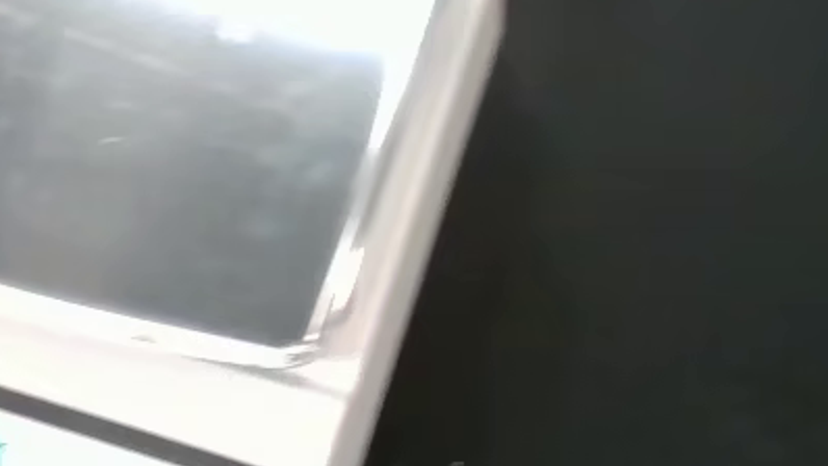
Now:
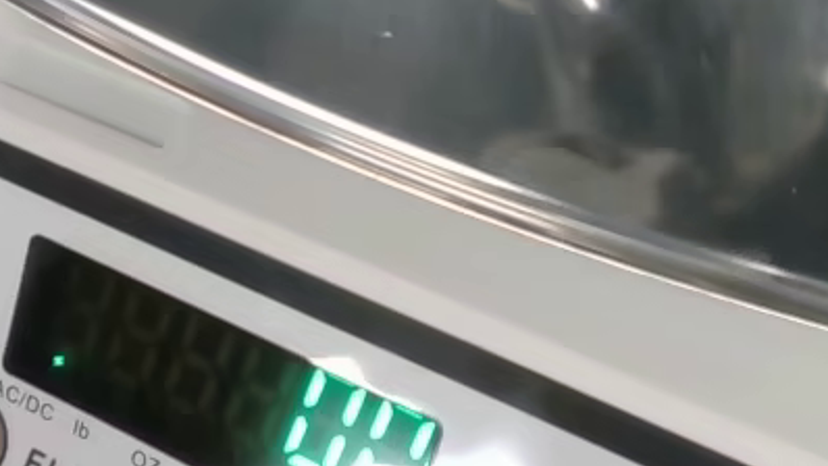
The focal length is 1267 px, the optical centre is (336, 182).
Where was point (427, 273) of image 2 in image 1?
out of view
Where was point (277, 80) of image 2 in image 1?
out of view
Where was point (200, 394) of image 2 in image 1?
out of view
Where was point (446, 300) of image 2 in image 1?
[4, 368]
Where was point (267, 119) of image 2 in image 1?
out of view
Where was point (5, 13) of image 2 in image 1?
out of view
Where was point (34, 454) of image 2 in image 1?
out of view
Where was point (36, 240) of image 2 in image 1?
out of view
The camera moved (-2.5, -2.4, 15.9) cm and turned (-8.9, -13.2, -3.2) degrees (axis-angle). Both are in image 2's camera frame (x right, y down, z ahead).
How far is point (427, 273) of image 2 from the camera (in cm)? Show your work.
In image 1: out of view, so can't triangulate
Estimated depth ≈ 18.5 cm
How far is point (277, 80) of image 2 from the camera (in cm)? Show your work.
In image 1: out of view, so can't triangulate
Estimated depth ≈ 18.2 cm
